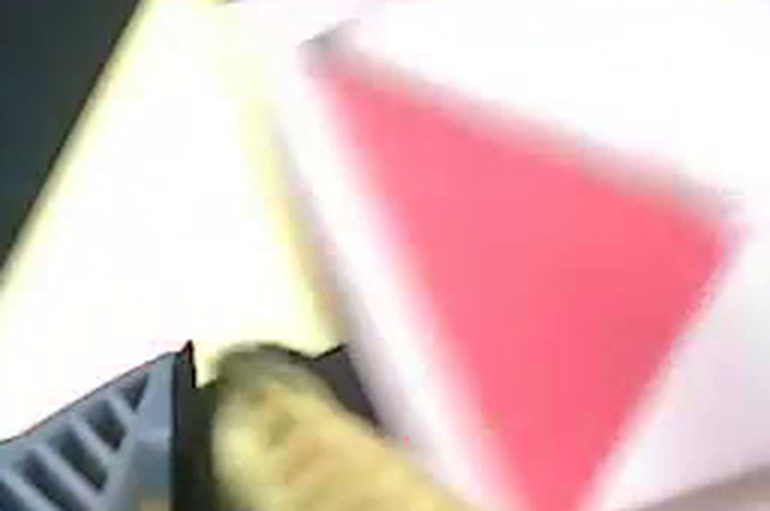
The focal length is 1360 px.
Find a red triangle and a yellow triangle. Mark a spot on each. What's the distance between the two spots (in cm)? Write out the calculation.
Red triangle: at (560, 269), depth: about 20.5 cm
Yellow triangle: at (157, 241), depth: about 20.2 cm
Gap across the image: about 6.0 cm
Depth gap = 20.5 - 20.2 = 0.3 cm
Straight-line distance = sqrt(gap across the image^2 + depth gap^2) = sqrt(6.0^2 + 0.3^2) = 6.0 cm
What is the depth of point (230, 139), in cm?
19.5
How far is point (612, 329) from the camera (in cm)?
20.9
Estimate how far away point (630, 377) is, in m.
0.21
